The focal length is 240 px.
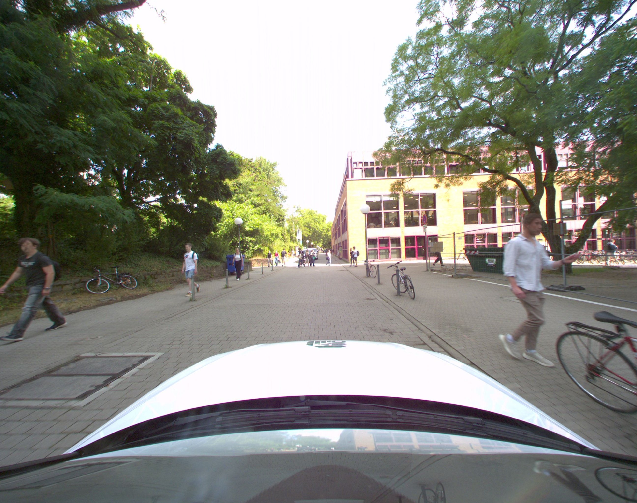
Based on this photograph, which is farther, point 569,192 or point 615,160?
point 569,192

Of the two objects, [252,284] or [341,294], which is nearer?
[341,294]

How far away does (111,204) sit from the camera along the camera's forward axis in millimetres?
7064

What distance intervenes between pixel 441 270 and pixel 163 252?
1483cm

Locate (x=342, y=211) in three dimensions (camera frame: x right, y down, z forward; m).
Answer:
(2.80, -5.42, 34.22)

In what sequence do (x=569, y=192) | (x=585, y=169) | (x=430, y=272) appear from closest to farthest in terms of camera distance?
(x=585, y=169) < (x=569, y=192) < (x=430, y=272)

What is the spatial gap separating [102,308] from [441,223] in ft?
91.1

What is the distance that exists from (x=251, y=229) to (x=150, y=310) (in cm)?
1828

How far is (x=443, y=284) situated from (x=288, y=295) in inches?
225

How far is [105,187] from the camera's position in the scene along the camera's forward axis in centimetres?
849

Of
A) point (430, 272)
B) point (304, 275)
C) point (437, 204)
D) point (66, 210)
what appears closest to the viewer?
point (66, 210)

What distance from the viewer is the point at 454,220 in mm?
26206

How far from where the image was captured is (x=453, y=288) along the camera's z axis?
315 inches

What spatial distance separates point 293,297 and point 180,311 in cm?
326

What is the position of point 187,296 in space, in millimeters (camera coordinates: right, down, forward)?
(-4791, 1622, 8437)

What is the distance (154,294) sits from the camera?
8.89 metres

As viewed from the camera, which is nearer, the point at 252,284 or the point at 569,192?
the point at 569,192

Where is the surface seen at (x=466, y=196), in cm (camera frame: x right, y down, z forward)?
(1772, -656, 2935)

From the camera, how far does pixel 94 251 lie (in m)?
8.59

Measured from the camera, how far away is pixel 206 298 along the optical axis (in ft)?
26.2

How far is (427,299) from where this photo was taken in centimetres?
672

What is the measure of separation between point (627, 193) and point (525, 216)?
5.06m

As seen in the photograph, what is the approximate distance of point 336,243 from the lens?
53491 millimetres
